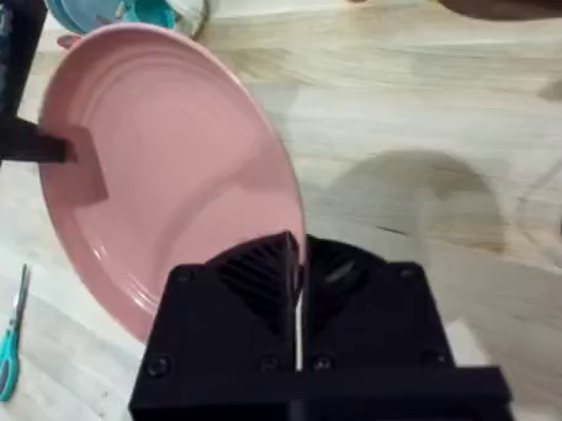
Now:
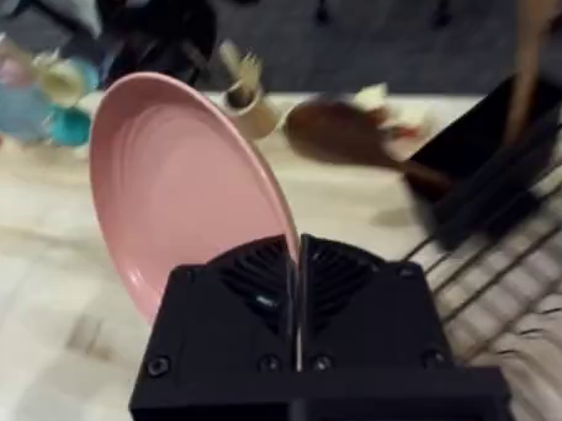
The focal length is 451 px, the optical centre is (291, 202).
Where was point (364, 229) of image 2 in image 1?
[527, 108]
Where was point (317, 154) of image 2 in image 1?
[485, 7]
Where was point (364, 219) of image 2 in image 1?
[526, 94]
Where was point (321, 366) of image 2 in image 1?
on the gripper
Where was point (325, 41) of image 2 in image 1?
out of view
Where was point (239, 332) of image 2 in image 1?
on the gripper
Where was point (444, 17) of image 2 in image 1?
out of view
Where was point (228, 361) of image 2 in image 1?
on the gripper
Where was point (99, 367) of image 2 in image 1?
hidden
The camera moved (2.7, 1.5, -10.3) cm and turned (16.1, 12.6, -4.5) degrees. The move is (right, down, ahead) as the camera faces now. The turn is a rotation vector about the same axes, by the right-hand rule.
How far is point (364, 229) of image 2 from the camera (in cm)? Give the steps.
In image 1: (527, 108)
Lens distortion: small
Corrected for the turn = (527, 108) rotated by (-16.1, -12.6, 4.5) degrees = (411, 252)
Disparity in x = 411 - 364 = 47 px
Pixels from centre = 411 - 291 = 120 px
Depth = (focal length × move right - pixels from centre × move ahead) / disparity = (451 × 2.7 - 120 × (-10.3)) / 47 = (1217.7 - (-1236)) / 47 = 2453.7 / 47 = 52.2 cm
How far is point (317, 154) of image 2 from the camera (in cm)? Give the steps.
In image 1: (485, 7)
Lens distortion: small
Corrected for the turn = (485, 7) rotated by (-16.1, -12.6, 4.5) degrees = (375, 162)
Disparity in x = 375 - 317 = 58 px
Pixels from centre = 375 - 291 = 84 px
Depth = (focal length × move right - pixels from centre × move ahead) / disparity = (451 × 2.7 - 84 × (-10.3)) / 58 = (1217.7 - (-865.2)) / 58 = 2082.9 / 58 = 35.9 cm
